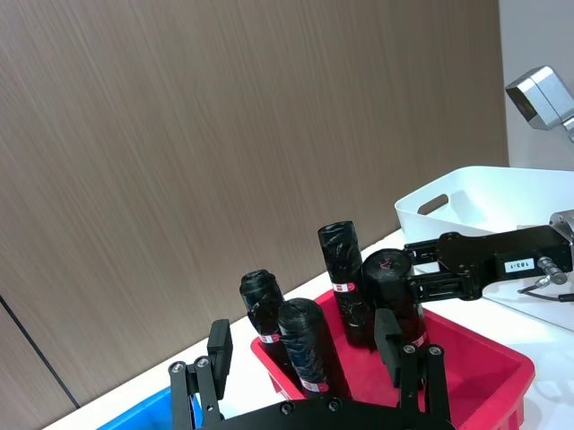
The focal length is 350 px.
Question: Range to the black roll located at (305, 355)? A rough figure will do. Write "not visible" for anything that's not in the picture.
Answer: Approximately 296 millimeters

